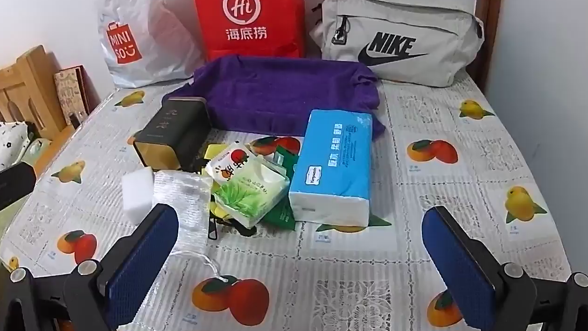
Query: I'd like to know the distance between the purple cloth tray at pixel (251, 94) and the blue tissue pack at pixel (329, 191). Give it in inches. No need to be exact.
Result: 13 inches.
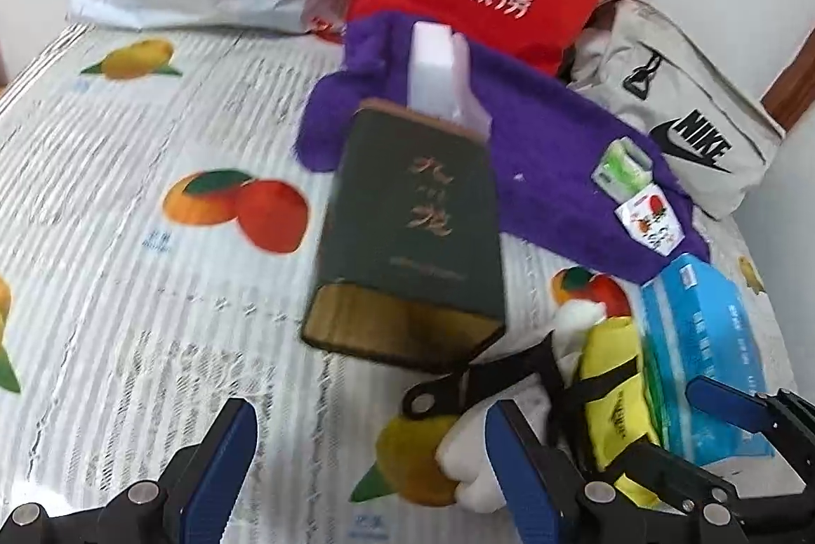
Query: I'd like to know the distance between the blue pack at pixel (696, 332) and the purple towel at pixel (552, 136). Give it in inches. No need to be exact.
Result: 9 inches.
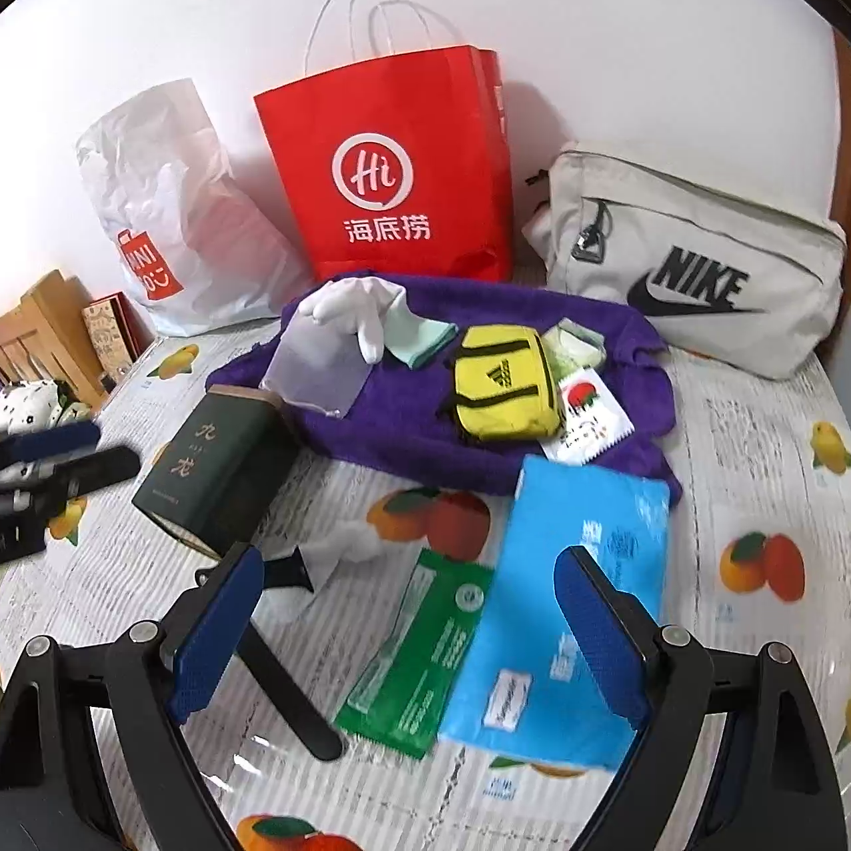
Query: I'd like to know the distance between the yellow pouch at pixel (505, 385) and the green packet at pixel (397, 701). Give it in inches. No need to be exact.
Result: 9 inches.
